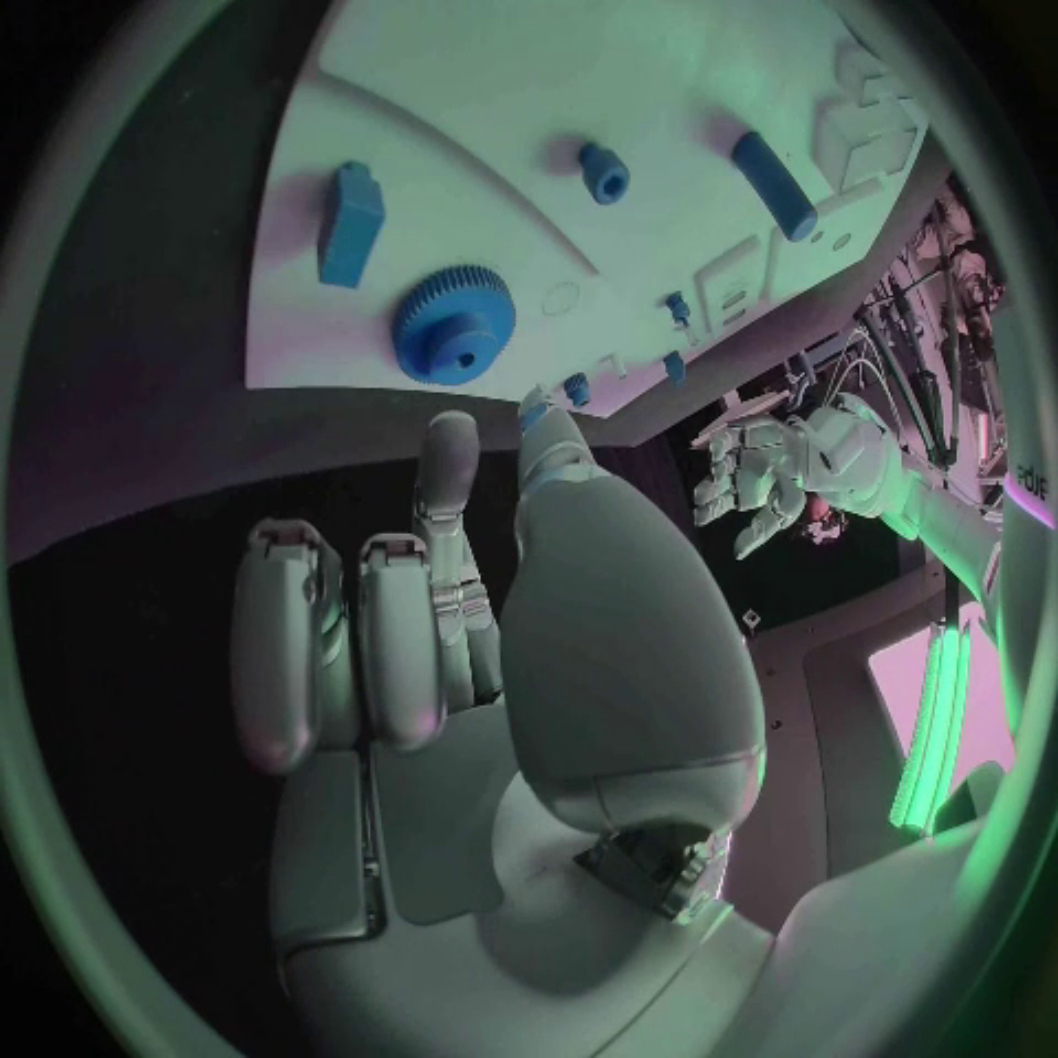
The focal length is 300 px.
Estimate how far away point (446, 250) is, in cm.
9.7
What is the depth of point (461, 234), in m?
0.093
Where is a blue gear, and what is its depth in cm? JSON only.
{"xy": [457, 320], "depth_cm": 11.7}
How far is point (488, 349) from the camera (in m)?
0.134
